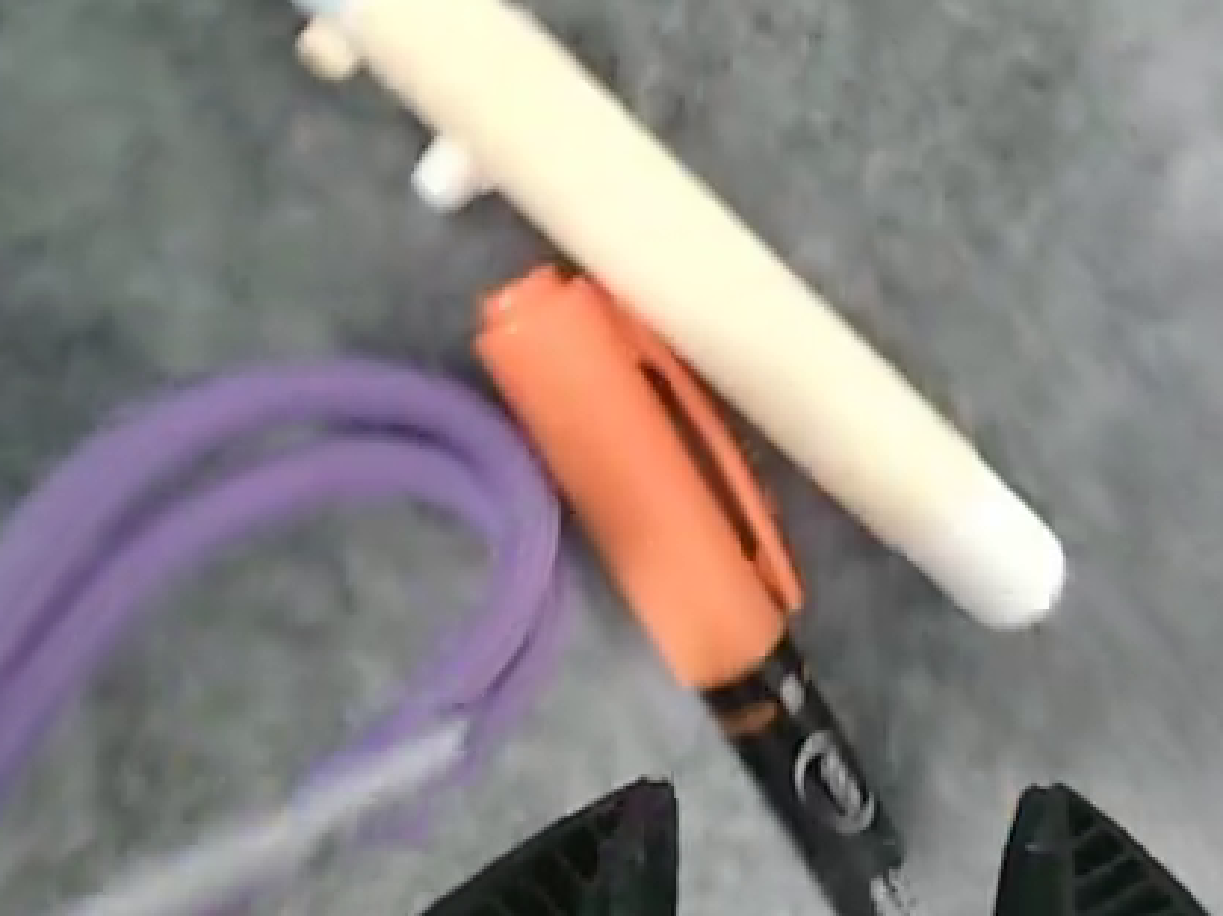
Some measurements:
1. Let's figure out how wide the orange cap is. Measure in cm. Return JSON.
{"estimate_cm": 1.7}
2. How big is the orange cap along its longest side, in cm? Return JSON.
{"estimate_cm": 4.3}
